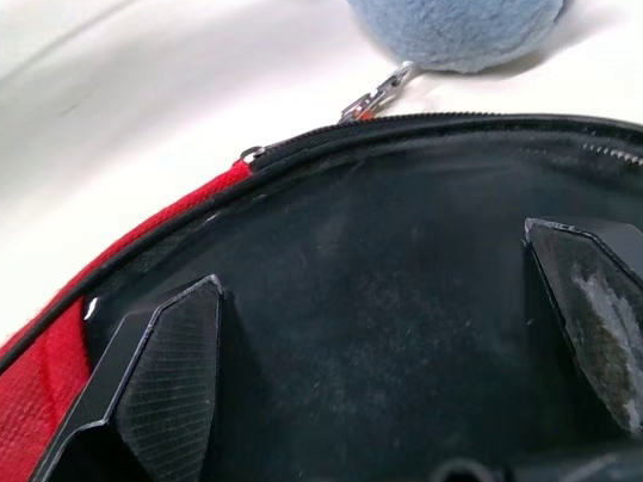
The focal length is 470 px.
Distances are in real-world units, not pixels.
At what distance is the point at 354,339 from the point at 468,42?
0.315 feet

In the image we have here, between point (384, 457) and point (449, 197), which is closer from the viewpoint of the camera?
point (384, 457)

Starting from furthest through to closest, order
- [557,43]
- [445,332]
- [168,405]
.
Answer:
[557,43] → [445,332] → [168,405]

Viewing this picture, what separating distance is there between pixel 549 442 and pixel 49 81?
21.8 centimetres

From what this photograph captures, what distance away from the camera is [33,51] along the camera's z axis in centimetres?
20.7

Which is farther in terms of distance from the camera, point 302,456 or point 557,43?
point 557,43

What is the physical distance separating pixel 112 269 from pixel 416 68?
4.19 inches

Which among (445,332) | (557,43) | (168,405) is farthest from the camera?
(557,43)

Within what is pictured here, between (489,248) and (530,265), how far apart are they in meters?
0.011

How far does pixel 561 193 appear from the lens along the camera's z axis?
0.103m

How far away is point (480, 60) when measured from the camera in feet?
0.463

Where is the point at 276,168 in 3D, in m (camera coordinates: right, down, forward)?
(-0.010, -0.017, 0.109)

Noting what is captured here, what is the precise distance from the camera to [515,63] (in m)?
0.142

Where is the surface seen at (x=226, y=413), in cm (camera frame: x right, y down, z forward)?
(-1.8, 3.2, 8.7)

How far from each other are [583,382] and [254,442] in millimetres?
59

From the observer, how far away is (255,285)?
10.1 cm

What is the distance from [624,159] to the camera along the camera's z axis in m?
0.101

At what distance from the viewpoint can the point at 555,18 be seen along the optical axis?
14.3 centimetres

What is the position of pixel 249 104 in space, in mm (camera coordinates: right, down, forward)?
(-25, -49, 168)

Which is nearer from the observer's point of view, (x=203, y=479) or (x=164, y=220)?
(x=203, y=479)

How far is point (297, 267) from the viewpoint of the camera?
10.5 cm

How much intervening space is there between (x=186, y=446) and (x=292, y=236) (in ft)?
0.166

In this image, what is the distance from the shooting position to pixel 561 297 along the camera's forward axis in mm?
80
